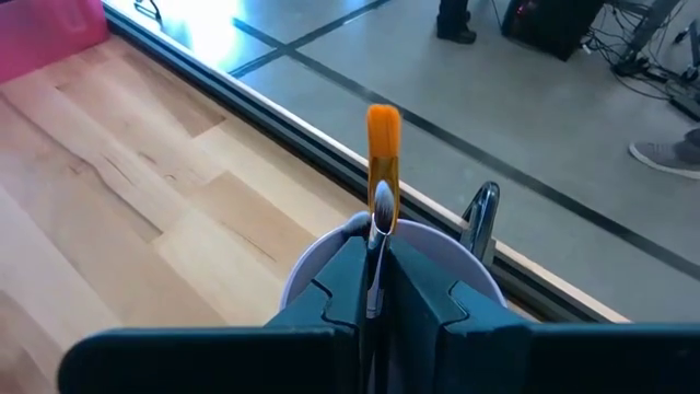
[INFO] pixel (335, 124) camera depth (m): 1.609
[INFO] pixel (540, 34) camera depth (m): 2.133
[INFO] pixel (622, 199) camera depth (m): 1.473
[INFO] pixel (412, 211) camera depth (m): 0.287
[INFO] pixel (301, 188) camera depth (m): 0.306
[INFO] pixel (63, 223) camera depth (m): 0.266
